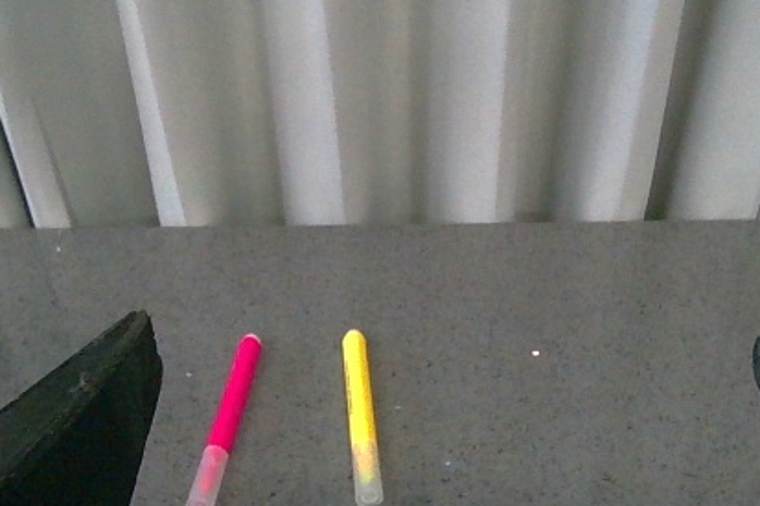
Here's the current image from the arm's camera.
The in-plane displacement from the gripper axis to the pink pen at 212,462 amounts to 11.0 cm left and 28.8 cm down.
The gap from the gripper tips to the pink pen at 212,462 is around 37.1 cm.
